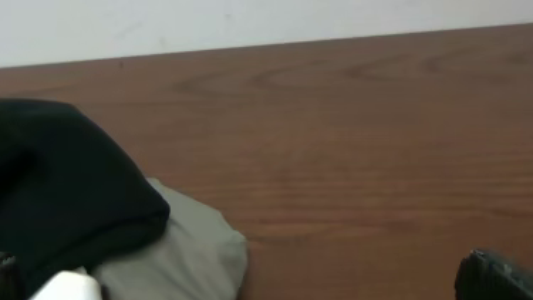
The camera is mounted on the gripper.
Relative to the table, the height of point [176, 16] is 48 millimetres.
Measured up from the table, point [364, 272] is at 0 millimetres.
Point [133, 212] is 93 millimetres above the table.
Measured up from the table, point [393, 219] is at 0 millimetres.
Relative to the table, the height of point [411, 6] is 38 millimetres.
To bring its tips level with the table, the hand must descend 167 millimetres.
